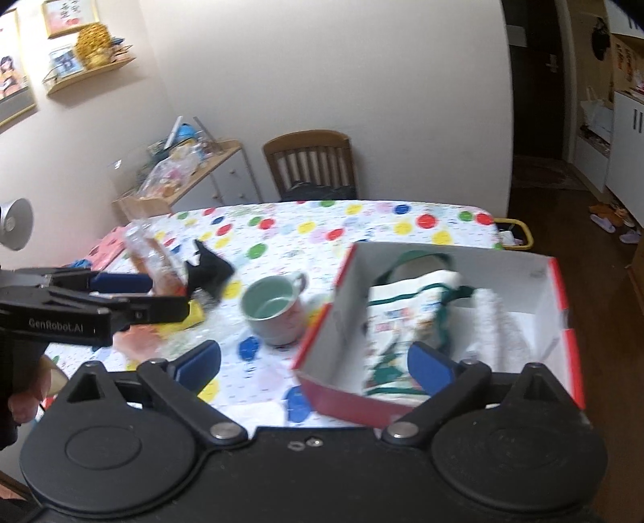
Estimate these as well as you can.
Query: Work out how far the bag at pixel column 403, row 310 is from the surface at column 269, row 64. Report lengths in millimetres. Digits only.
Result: 1224
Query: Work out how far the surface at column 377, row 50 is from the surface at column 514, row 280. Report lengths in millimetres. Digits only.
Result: 1061
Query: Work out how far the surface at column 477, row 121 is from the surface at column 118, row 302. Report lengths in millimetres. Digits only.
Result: 1317
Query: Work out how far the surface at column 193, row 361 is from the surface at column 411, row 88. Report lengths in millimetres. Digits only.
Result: 1255
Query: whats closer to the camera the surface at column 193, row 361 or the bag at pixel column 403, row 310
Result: surface at column 193, row 361
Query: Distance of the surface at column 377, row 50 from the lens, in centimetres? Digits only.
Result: 91.7
